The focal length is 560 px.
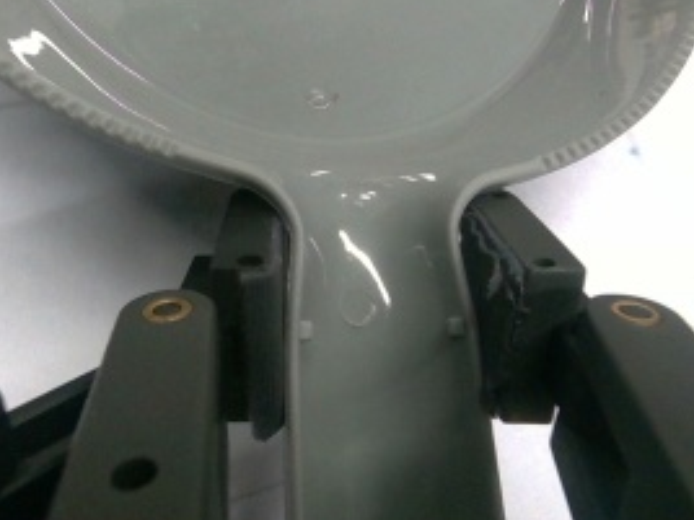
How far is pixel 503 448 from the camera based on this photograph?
12.4 centimetres

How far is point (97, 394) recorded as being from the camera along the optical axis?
0.202 feet

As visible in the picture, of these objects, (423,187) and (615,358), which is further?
(423,187)

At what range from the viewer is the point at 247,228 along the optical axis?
0.09 m

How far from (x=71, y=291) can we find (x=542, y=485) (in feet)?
0.36

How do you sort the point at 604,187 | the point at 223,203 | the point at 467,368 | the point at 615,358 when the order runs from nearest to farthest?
the point at 615,358
the point at 467,368
the point at 223,203
the point at 604,187

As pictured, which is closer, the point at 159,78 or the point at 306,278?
the point at 306,278

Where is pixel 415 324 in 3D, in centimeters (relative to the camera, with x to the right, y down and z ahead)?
(1.1, 1.1, 9.4)

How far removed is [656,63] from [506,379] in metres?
0.08

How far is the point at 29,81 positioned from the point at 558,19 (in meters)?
0.13

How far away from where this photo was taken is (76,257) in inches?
4.44

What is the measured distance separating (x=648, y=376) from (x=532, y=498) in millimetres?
67

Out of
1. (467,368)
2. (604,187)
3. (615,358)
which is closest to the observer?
(615,358)

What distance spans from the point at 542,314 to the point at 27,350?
9.3cm

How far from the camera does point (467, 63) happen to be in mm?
141

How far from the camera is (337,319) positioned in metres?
0.09

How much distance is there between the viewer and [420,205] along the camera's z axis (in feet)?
0.34

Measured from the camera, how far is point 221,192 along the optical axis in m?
0.12

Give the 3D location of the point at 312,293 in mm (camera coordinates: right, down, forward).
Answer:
(-6, 6, 96)

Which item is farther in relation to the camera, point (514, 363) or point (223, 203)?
point (223, 203)

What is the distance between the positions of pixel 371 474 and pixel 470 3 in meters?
0.12

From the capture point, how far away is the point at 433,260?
99 mm

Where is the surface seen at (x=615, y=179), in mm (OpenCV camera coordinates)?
(72, -22, 154)
